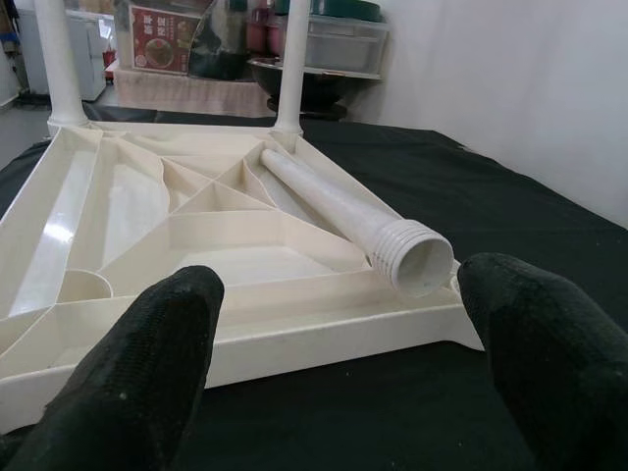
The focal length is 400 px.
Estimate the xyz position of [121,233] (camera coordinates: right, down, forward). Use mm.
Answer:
(-182, -2, 370)

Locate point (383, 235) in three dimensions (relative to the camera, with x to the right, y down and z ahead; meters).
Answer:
(0.048, 0.001, 0.296)

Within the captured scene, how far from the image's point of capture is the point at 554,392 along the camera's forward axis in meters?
0.067

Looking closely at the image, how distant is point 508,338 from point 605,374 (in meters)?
0.020

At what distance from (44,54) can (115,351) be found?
2.046ft

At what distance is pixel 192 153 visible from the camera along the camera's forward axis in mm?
586

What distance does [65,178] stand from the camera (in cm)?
45.4

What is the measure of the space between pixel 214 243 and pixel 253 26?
130.9 cm

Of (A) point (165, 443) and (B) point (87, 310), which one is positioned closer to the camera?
(A) point (165, 443)

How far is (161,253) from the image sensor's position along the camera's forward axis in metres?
0.342

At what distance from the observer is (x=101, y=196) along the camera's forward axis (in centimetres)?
41.5

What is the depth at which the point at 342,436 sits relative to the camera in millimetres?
225

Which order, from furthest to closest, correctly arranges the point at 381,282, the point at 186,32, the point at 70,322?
the point at 186,32
the point at 381,282
the point at 70,322

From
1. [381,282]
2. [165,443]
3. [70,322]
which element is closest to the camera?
[165,443]

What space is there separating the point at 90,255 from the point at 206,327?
0.274 metres

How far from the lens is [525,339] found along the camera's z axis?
74 mm

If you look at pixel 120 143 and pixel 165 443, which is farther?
pixel 120 143

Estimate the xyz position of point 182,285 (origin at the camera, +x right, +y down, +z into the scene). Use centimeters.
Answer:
(-2.8, 1.0, 8.3)

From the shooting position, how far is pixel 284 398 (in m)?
0.241

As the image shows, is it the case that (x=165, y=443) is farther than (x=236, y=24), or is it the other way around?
(x=236, y=24)

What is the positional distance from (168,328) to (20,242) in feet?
1.017

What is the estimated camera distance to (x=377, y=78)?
1198 mm
